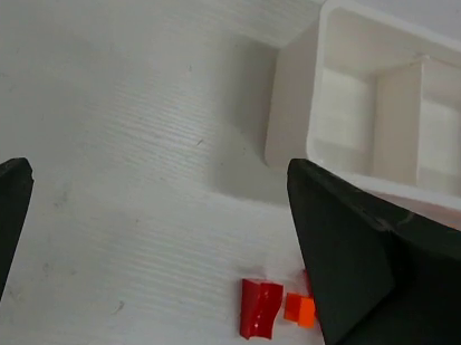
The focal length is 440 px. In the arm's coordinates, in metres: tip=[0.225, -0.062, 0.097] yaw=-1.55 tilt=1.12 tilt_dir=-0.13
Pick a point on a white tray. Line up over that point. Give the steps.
White tray: pixel (419, 116)
Where the gripper would land: (117, 185)
Error right in the image ~ 0.173 m
Error up in the image ~ 0.040 m
Image right, in the arm's axes = (cos(yaw), sin(yaw)) = (cos(-1.55), sin(-1.55)) = (0.021, -1.000)
Image up, in the arm's axes = (-sin(yaw), cos(yaw)) = (1.000, 0.021)
Move = error right * image right + error up * image up = 0.173 * (0.021, -1.000) + 0.040 * (1.000, 0.021) = (0.044, -0.172) m
New position = tip + move = (0.225, -0.062) + (0.044, -0.172) = (0.269, -0.234) m
Distance to move = sqrt(0.044**2 + (-0.172)**2) = 0.178 m
Lined up already (within 0.02 m)? 0.178 >= 0.02, so no
